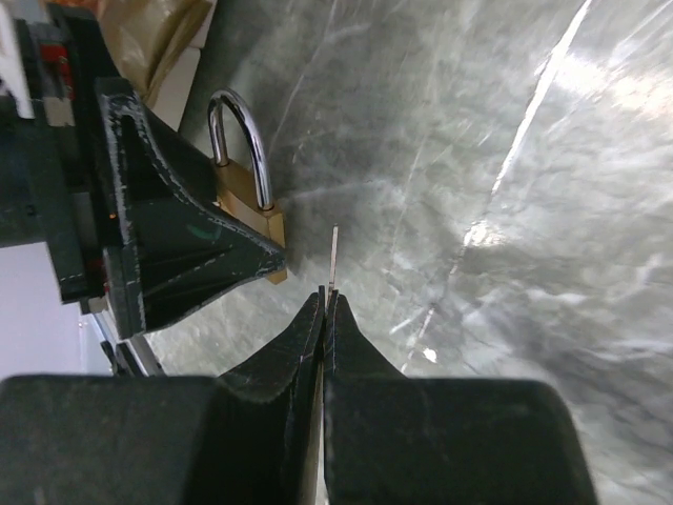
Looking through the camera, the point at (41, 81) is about 13 cm away.
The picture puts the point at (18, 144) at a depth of 14 cm.
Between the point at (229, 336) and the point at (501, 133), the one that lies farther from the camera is the point at (229, 336).
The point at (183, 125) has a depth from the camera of 32 cm.
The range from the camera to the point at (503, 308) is 15 cm.
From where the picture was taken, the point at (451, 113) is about 16 cm away.
